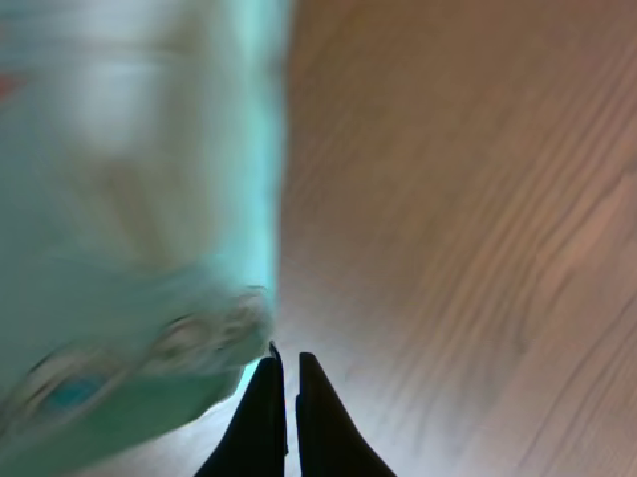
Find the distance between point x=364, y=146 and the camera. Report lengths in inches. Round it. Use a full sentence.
From the lens, point x=364, y=146 is about 5 inches away.
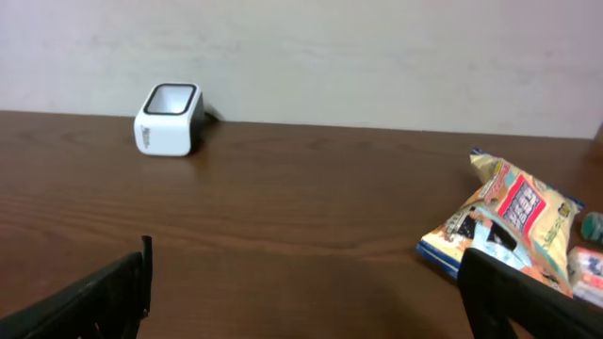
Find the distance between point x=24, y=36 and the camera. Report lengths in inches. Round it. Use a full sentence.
From the lens, point x=24, y=36 is about 22 inches away.
